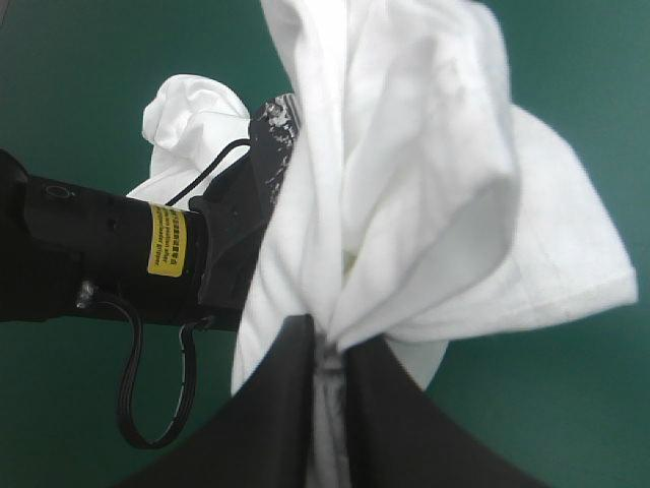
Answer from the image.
Measured in 3D, the distance from the point at column 163, row 381 to the point at column 543, row 31 is 38cm.
Measured from the camera, the farther of the point at column 518, row 442 and the point at column 320, row 308 is the point at column 518, row 442.
In this image, the depth of the point at column 620, row 160 is roughly 28cm.
The z-distance from the camera to the point at column 610, row 445 is 26cm.
Ranking the point at column 543, row 31 and the point at column 119, row 93 by depth, the farther comes out as the point at column 119, row 93.
